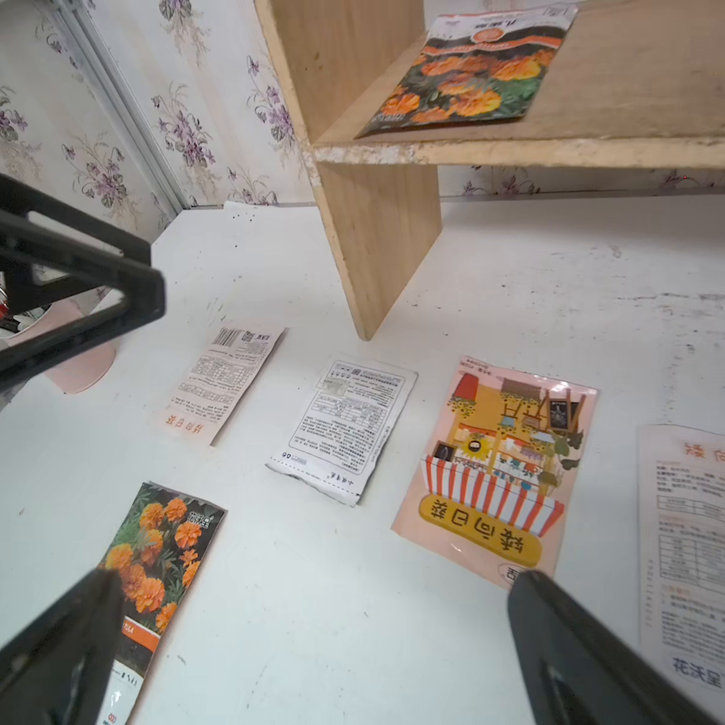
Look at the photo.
Input: How long is the marigold packet at 490,489 at its longest point?
Output: about 171 mm
Input: What depth would a depth sensor at the camera report for the marigold packet at 490,489?
Output: about 326 mm
